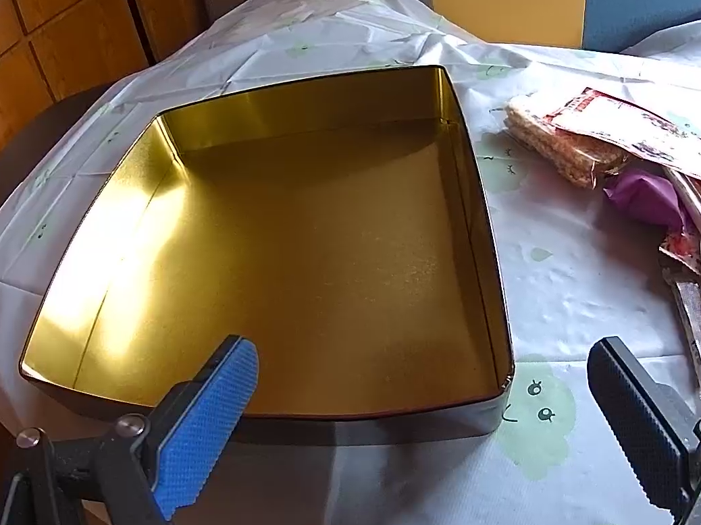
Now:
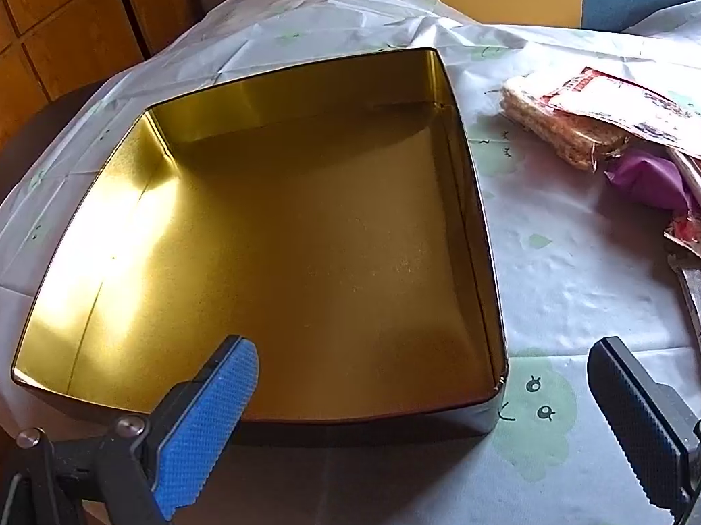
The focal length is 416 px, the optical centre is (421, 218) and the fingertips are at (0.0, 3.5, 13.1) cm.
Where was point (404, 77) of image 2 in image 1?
[412, 94]
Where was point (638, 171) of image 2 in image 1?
[636, 189]
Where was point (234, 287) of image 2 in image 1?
[247, 293]
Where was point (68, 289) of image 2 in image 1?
[76, 288]
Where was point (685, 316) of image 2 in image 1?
[678, 326]
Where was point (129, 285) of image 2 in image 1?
[137, 287]
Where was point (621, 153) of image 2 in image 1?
[620, 171]
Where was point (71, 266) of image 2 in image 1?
[80, 266]
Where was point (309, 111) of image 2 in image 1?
[318, 124]
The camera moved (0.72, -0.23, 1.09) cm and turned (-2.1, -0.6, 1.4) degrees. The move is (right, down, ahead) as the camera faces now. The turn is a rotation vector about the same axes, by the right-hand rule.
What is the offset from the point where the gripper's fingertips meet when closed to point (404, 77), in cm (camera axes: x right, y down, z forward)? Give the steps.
In image 1: (412, 94)
Lens distortion: small
With the camera's turn undone = (412, 94) rotated by (2.1, 0.6, -1.4) degrees = (413, 77)
Disparity in x = 413 - 404 = 9 px, too small to triangulate
Estimated depth ≈ 32.5 cm
Right of the camera ≈ -1.4 cm
Down from the camera ≈ -11.5 cm
From the fingertips = (right, down, depth) - fingertips = (-1.4, -11.5, 32.5) - (0.0, 3.5, 13.1) = (-1.4, -15.0, 19.4) cm
Between the fingers? no
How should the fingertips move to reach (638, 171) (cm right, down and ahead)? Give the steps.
In image 1: (636, 189)
Lens distortion: too large to triangulate
Estimated depth ≈ 23.6 cm
Right of the camera ≈ 13.7 cm
Down from the camera ≈ -3.0 cm
From the fingertips = (right, down, depth) - fingertips = (13.7, -3.0, 23.6) - (0.0, 3.5, 13.1) = (13.7, -6.5, 10.5) cm
Between the fingers? no
